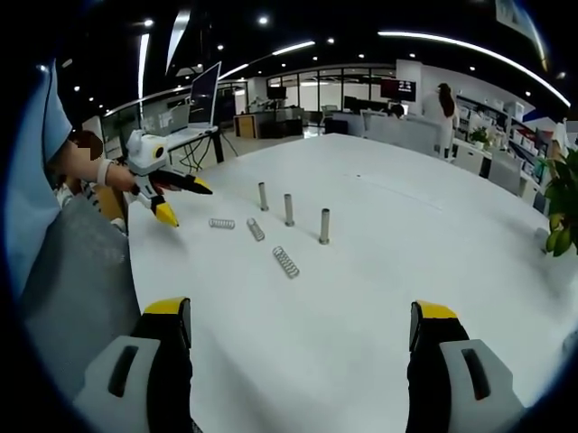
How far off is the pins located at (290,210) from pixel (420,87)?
4.775 metres.
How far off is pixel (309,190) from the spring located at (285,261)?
0.233 metres.
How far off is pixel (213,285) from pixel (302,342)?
0.138 metres.
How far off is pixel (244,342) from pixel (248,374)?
0.038 metres.
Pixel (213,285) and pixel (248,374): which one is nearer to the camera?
Pixel (248,374).
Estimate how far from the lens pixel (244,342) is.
0.169 metres.
